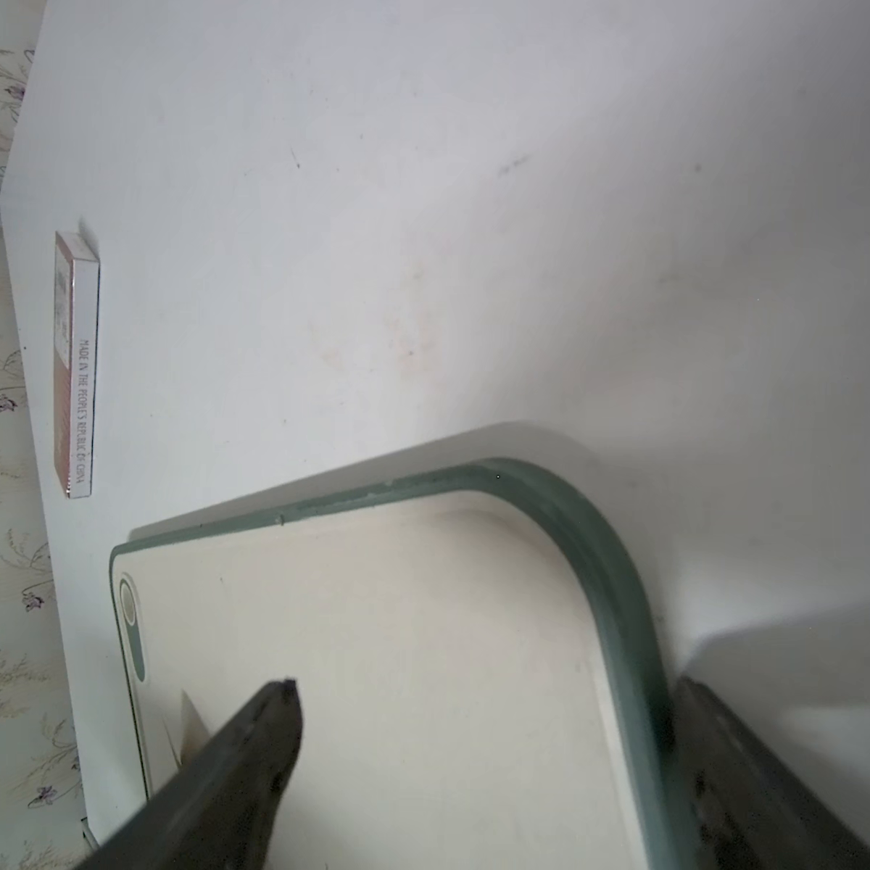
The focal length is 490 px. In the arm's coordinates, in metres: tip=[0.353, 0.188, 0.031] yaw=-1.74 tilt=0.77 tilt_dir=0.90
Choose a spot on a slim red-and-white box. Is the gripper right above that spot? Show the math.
Slim red-and-white box: at (75, 261)
Going straight down, the gripper lands at: (534, 660)
Gap right in the image ≈ -0.356 m
Gap up in the image ≈ 0.125 m
Image right, in the arm's axes = (cos(yaw), sin(yaw)) = (cos(-1.74), sin(-1.74)) = (-0.168, -0.986)
Image up, in the arm's axes = (-sin(yaw), cos(yaw)) = (0.986, -0.168)
Move = gap right × image right + gap up × image up = -0.356 × (-0.168, -0.986) + 0.125 × (0.986, -0.168) = (0.183, 0.330) m
Goal = tip + move = (0.353, 0.188) + (0.183, 0.330) = (0.536, 0.518) m
Length of the move = √(0.183² + 0.330²) = 0.377 m
Lined up (within 0.02 m)? 0.377 ≥ 0.02, so no
